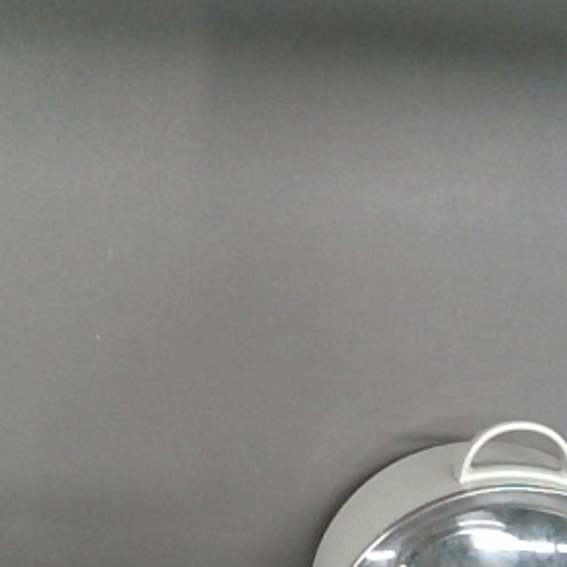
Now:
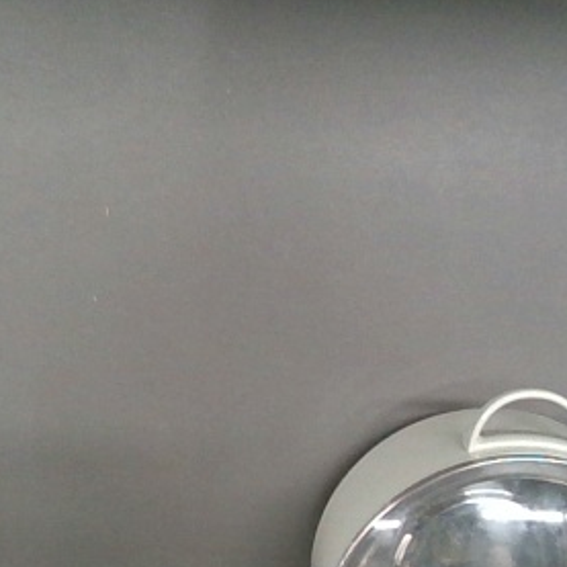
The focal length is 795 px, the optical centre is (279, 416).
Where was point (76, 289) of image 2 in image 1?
[80, 327]
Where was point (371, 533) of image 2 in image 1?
[366, 562]
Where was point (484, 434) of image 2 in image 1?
[474, 466]
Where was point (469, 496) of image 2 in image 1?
[462, 527]
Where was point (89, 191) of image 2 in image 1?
[93, 233]
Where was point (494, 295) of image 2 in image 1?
[484, 332]
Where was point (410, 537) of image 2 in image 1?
out of view
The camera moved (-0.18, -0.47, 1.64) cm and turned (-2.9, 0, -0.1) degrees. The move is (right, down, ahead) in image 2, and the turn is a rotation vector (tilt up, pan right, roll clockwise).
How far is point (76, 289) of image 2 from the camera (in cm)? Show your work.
Match in image 1: (80, 327)
Lens distortion: small
Without the rotation = (80, 327) rotated by (2.9, 0, 0.1) degrees = (79, 286)
Disparity in x = 79 - 76 = 3 px, too small to triangulate
Depth by eye ≈ 56.8 cm
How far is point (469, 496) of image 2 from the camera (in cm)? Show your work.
Match in image 1: (462, 527)
Lens distortion: small
Without the rotation = (462, 527) rotated by (2.9, 0, 0.1) degrees = (461, 487)
Disparity in y = 487 - 496 = -9 px, too small to triangulate
Depth by eye ≈ 56.4 cm
